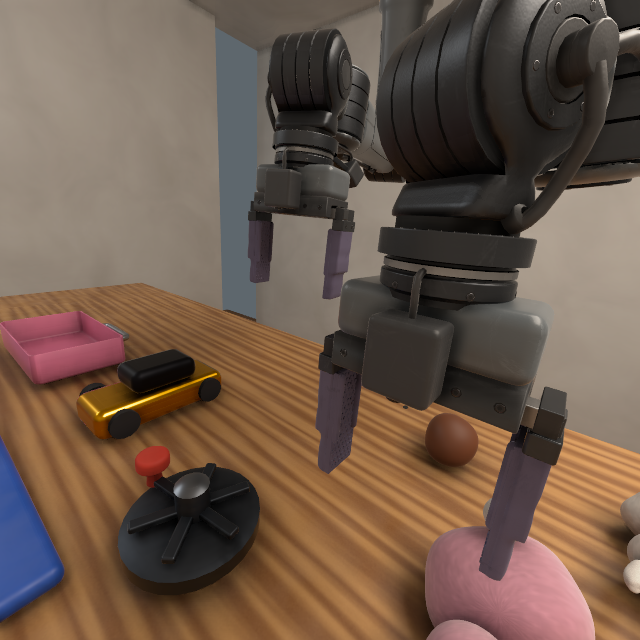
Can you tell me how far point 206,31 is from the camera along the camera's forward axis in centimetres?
210.9

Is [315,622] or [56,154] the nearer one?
[315,622]

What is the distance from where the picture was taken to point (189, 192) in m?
2.261

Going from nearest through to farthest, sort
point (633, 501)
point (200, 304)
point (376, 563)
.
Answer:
1. point (376, 563)
2. point (633, 501)
3. point (200, 304)

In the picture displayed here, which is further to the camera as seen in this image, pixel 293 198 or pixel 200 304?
pixel 200 304

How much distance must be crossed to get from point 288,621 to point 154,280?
231.8cm

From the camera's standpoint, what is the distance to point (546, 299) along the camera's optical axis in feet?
5.526

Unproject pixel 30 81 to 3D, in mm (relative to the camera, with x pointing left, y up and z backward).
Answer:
(1375, 1133, -1540)

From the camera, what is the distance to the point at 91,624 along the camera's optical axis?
0.221 m

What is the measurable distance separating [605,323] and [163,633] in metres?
2.002

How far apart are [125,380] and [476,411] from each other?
1.428ft

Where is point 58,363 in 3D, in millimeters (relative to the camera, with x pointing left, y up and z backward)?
(407, -68, -504)

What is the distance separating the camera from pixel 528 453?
13.8 cm

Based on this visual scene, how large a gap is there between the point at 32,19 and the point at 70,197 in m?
0.771

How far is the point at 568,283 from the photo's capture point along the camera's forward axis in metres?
1.615

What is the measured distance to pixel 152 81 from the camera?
193.4 centimetres

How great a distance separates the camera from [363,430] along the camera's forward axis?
1.473ft

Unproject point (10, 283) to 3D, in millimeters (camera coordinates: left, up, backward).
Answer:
(1570, 185, -1645)

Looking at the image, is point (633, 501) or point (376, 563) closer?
point (376, 563)

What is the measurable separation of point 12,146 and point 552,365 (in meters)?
2.906

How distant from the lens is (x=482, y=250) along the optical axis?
0.125 metres

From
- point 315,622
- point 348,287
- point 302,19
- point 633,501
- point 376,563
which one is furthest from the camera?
point 302,19

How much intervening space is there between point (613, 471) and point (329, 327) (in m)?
2.244
